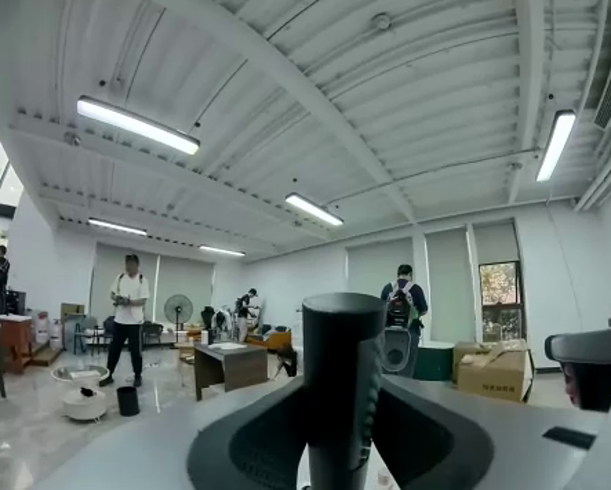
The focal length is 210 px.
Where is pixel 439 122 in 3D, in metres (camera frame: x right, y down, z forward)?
(1.245, -1.253, 1.666)

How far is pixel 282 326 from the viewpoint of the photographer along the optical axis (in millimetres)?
5134

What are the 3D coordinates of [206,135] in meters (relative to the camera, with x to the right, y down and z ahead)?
(-1.067, -1.173, 2.079)

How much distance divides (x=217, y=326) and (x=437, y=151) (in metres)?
4.730

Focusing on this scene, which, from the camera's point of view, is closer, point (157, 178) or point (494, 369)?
point (494, 369)

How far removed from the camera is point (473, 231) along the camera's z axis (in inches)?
117.04

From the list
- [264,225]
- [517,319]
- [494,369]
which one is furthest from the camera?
[264,225]

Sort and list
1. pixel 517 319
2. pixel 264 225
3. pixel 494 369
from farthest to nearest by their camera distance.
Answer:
pixel 264 225 → pixel 517 319 → pixel 494 369

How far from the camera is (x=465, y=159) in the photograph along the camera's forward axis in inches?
80.64

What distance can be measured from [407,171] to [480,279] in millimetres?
2248

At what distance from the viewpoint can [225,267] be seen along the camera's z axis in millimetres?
5609

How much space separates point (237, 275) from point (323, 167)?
178.99 inches

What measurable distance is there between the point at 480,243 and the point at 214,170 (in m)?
4.294

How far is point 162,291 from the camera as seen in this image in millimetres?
4620

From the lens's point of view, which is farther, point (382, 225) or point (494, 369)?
point (382, 225)

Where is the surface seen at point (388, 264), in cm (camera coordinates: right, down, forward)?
(163.3, 36.1, 388.2)

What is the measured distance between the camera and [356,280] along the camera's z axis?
13.928 feet

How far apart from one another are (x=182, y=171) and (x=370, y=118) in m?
2.299

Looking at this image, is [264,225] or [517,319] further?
[264,225]

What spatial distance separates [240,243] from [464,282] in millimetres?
4903

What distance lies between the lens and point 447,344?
2.525 meters

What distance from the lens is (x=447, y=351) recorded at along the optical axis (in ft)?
7.547

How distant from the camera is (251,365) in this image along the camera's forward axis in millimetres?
1718
